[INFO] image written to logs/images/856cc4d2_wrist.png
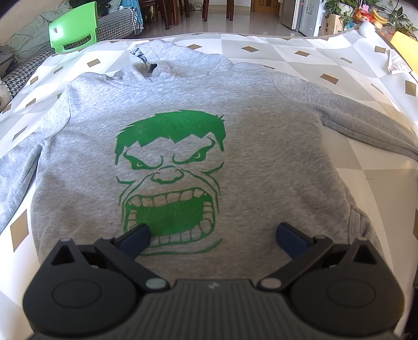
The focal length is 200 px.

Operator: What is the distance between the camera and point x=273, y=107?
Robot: Depth: 23.6 cm.
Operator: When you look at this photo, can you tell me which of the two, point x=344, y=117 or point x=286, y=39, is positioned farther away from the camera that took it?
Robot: The farther one is point x=286, y=39.
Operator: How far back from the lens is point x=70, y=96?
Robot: It's about 24.3 cm away.
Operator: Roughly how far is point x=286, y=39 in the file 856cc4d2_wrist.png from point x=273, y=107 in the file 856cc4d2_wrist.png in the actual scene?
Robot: About 59.7 cm, straight-line.
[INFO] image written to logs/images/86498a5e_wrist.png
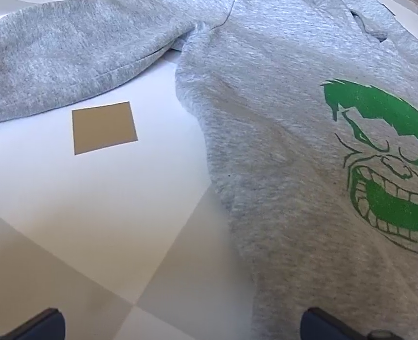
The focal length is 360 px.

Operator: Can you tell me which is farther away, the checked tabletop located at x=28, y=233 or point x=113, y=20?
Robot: That's point x=113, y=20.
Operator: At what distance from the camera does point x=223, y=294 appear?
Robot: Looks like 18.5 cm.
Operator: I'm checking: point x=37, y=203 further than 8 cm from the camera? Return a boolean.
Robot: True
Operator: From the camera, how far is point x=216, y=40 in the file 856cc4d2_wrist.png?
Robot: I'd estimate 52.8 cm.
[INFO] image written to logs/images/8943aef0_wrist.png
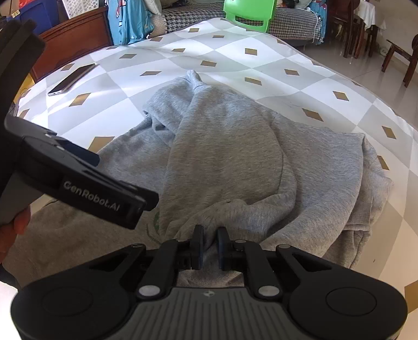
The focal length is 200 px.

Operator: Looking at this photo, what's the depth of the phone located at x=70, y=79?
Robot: It's roughly 44.3 cm from the lens.
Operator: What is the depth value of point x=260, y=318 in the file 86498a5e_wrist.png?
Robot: Roughly 15.6 cm.
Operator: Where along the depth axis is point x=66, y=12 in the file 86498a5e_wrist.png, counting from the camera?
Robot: I'd estimate 28.6 cm.
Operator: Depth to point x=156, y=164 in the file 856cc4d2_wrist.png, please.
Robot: Around 18.5 cm.
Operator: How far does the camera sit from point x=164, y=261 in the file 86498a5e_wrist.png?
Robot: The depth is 19.2 cm.
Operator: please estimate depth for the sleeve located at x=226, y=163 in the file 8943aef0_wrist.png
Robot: About 22.8 cm from the camera.
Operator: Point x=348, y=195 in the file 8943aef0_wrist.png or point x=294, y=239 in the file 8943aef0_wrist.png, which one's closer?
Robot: Point x=294, y=239 in the file 8943aef0_wrist.png is closer.
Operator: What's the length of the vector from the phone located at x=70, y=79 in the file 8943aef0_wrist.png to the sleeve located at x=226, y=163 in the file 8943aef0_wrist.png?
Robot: 53.6 cm
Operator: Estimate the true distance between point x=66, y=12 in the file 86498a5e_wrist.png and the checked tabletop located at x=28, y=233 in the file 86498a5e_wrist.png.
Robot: Around 20.7 cm.
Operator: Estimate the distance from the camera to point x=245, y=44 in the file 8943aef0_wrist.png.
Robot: It's roughly 64.7 cm from the lens.
